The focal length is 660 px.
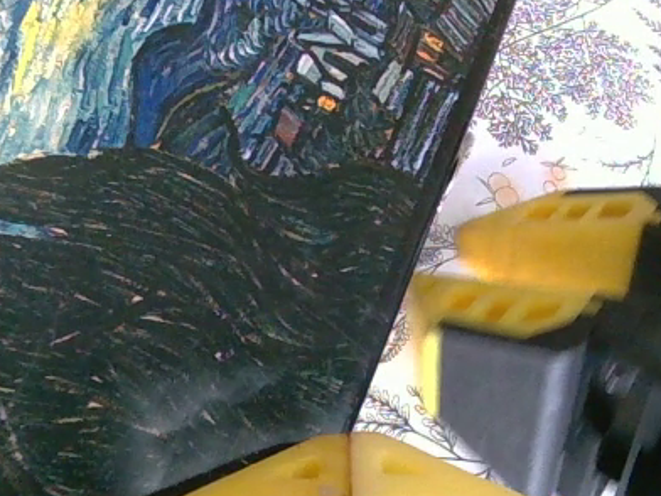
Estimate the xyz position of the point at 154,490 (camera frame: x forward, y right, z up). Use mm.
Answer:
(88, -23, -32)

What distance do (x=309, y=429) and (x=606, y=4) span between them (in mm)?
292

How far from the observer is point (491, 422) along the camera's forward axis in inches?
6.50

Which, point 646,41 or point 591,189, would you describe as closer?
point 591,189

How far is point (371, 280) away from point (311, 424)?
0.026 meters

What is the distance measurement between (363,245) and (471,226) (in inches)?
4.54

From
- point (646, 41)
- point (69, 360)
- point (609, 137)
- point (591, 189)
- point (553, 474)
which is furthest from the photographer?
point (646, 41)

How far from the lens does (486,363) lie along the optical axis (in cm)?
15.8

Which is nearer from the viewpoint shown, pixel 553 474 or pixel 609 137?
pixel 553 474

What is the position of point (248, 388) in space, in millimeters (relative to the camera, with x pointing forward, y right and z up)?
(97, -12, -20)

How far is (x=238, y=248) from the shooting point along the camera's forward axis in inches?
4.06

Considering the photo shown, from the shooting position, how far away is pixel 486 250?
216mm

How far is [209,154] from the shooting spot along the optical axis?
10.7cm

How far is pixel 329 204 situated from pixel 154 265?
0.031 metres

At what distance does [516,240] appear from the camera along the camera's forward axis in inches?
8.08

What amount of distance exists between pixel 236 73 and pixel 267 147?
0.015 metres

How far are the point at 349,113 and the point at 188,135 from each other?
0.100ft

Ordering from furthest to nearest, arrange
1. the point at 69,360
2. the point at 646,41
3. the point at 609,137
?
the point at 646,41, the point at 609,137, the point at 69,360

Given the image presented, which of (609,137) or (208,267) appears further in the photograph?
(609,137)

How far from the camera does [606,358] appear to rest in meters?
0.140

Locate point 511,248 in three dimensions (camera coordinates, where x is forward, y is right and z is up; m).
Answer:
(0.208, 0.057, 0.000)

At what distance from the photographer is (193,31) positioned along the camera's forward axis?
0.371 feet

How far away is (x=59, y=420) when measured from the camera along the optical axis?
0.086 m
